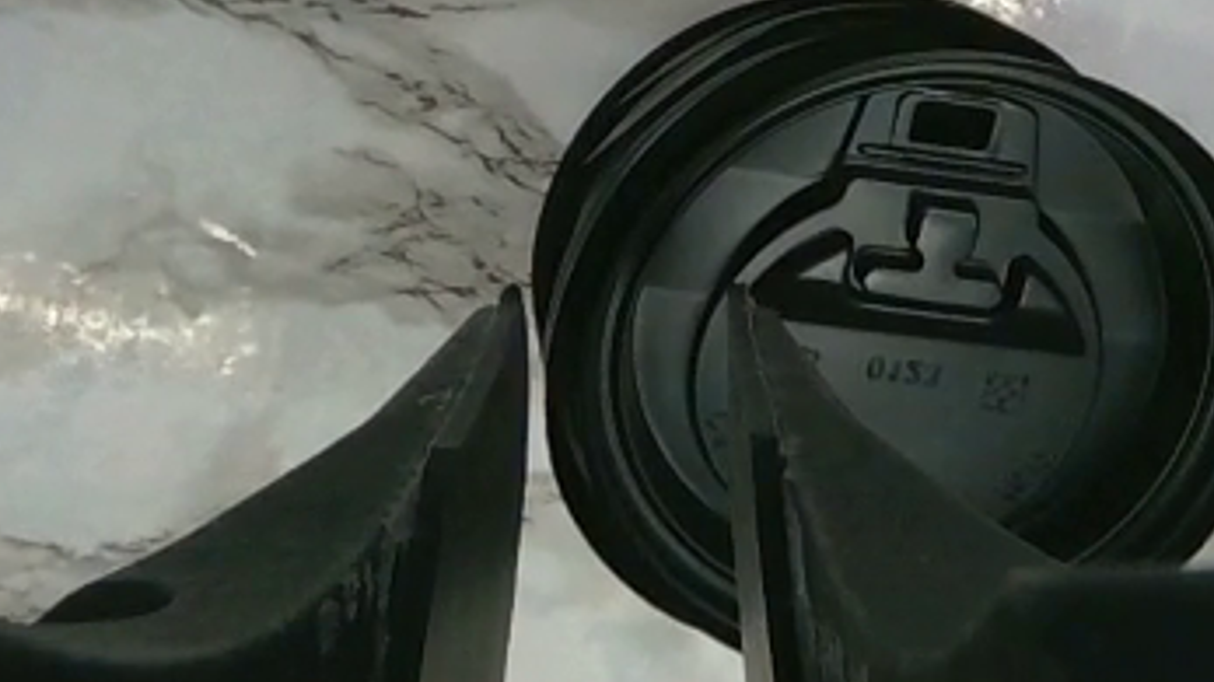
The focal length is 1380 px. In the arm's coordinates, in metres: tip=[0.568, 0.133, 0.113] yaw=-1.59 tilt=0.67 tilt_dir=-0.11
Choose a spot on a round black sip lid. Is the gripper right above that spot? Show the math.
Round black sip lid: pixel (1009, 260)
Where the gripper would land: (615, 244)
Offset right in the image ≈ 0.053 m
Offset up in the image ≈ -0.003 m
Image right, in the arm's axes = (cos(yaw), sin(yaw)) = (cos(-1.59), sin(-1.59)) = (-0.019, -1.000)
Image up, in the arm's axes = (-sin(yaw), cos(yaw)) = (1.000, -0.019)
Move = offset right × image right + offset up × image up = 0.053 × (-0.019, -1.000) + (-0.003) × (1.000, -0.019) = (-0.004, -0.053) m
Target = tip + move = (0.568, 0.133) + (-0.004, -0.053) = (0.564, 0.080) m
Distance to move = √((-0.004)² + (-0.053)²) = 0.053 m
Lined up (within 0.02 m)? 0.053 ≥ 0.02, so no
